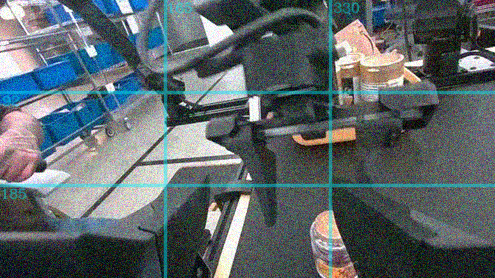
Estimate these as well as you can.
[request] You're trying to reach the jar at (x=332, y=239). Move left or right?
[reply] Right, I think.
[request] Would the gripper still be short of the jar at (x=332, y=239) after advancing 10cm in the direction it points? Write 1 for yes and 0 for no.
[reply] 0
